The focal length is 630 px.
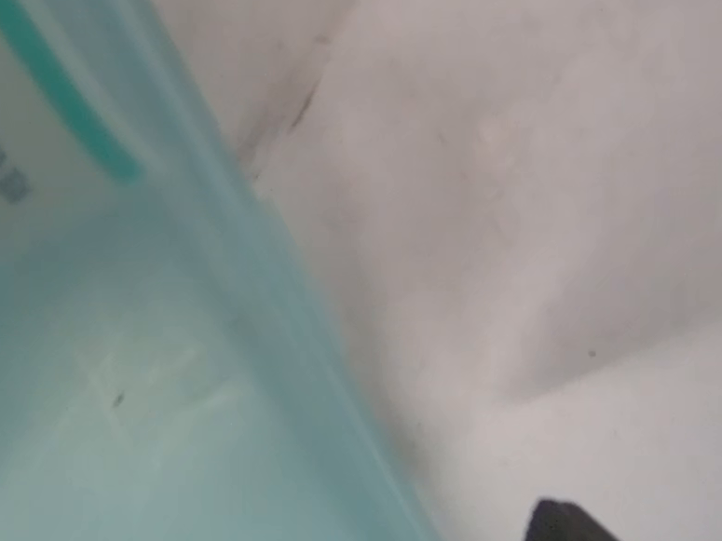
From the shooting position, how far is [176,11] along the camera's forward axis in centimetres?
7.9

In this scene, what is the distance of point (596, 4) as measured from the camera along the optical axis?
0.089m

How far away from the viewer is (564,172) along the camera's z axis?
101 millimetres

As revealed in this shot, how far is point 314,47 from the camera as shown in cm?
8.5

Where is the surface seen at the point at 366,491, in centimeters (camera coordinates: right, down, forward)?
(-0.1, 3.7, 12.4)

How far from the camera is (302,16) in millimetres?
83

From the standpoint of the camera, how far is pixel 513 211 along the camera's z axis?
10.3cm

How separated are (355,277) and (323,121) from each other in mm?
25

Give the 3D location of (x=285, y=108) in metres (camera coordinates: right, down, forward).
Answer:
(-0.011, -0.022, 0.089)

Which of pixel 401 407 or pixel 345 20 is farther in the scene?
pixel 401 407

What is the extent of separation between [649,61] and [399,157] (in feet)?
0.118

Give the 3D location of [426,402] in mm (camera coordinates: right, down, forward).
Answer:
(10, 21, 119)

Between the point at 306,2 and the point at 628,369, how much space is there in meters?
0.081

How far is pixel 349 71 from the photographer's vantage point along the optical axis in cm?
8.8

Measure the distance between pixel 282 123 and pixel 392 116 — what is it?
0.052 ft

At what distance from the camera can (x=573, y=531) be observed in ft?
0.334

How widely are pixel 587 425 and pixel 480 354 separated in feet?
0.082

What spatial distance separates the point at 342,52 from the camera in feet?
0.282

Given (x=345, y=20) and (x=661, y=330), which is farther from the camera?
(x=661, y=330)
